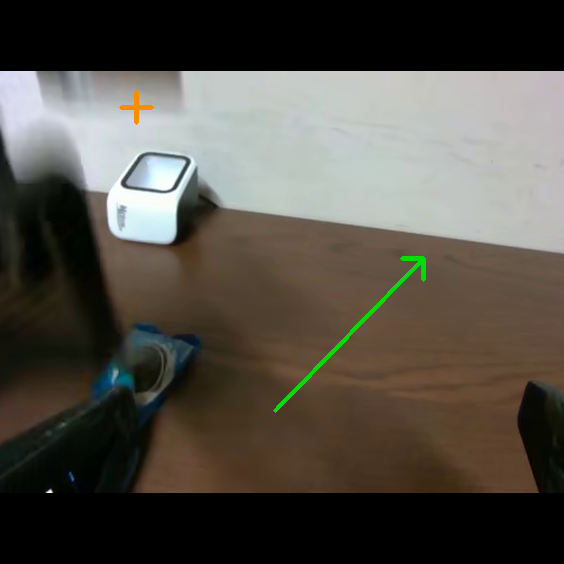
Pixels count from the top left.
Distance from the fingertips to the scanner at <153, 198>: 42.8 cm.
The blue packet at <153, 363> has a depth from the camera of 26.9 cm.
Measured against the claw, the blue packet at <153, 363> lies left.
